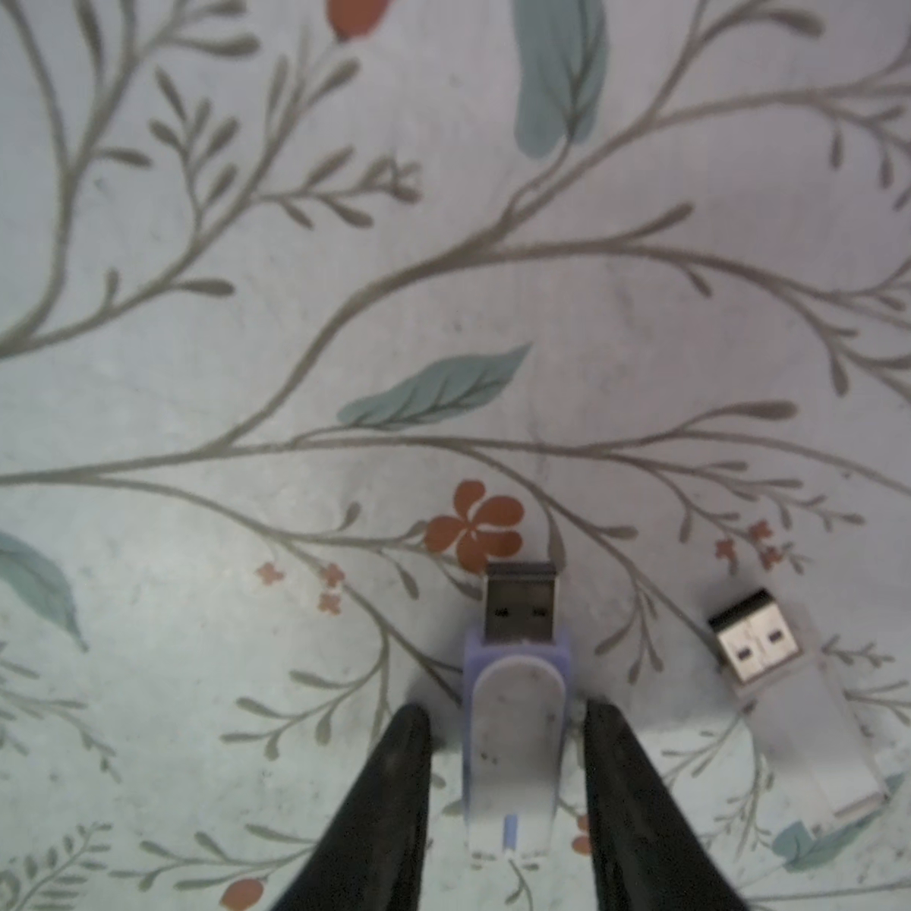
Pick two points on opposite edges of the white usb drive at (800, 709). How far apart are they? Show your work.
True size: about 1.7 cm
Edges: (752, 731), (842, 690)
Size in the image = sqrt((842 - 752)^2 + (731 - 690)^2) = 99 px
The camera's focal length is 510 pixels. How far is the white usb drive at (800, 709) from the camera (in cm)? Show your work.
Distance = focal length * true size / size in the image = 510 * 1.7 / 99 = 8.8 cm
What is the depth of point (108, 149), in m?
0.065
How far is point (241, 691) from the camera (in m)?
0.092
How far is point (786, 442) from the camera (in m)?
0.084
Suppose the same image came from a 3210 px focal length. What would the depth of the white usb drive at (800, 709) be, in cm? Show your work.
Distance = focal length * true size / size in the image = 3210 * 1.7 / 99 = 55.1 cm
